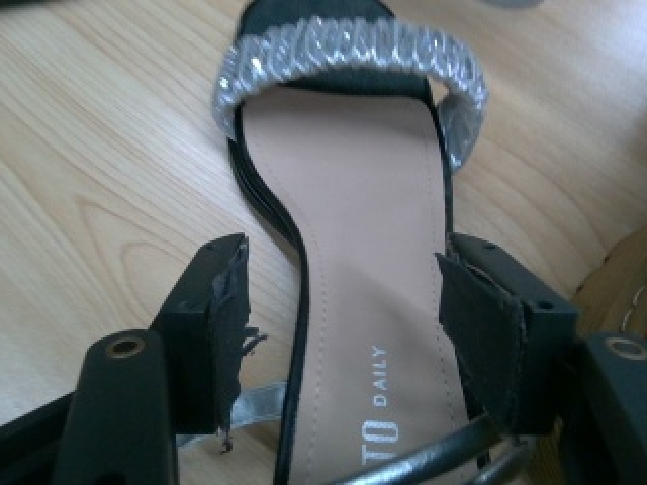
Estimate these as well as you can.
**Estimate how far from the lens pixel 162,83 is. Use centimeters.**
19.7cm.

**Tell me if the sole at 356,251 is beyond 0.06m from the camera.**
Yes.

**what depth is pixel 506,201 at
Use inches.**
7.2in.

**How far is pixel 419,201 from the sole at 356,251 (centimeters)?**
3.2cm.

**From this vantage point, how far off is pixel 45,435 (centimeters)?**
5.9cm.

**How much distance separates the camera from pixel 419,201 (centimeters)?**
16.2cm.

